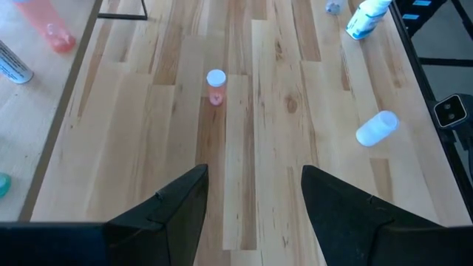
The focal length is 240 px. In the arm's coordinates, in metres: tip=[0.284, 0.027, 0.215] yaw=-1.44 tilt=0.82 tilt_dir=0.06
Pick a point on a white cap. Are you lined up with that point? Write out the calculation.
White cap: at (215, 83)
Spot straight below the gripper: (234, 228)
Offset right in the image ≈ -0.031 m
Offset up in the image ≈ 0.186 m
Image right, in the arm's axes = (cos(yaw), sin(yaw)) = (cos(-1.44), sin(-1.44)) = (0.130, -0.991)
Image up, in the arm's axes = (-sin(yaw), cos(yaw)) = (0.991, 0.130)
Move = offset right × image right + offset up × image up = -0.031 × (0.130, -0.991) + 0.186 × (0.991, 0.130) = (0.180, 0.055) m
New position = tip + move = (0.284, 0.027) + (0.180, 0.055) = (0.464, 0.082) m
Distance to move = √(0.180² + 0.055²) = 0.188 m
Lined up (within 0.02 m)? 0.188 ≥ 0.02, so no
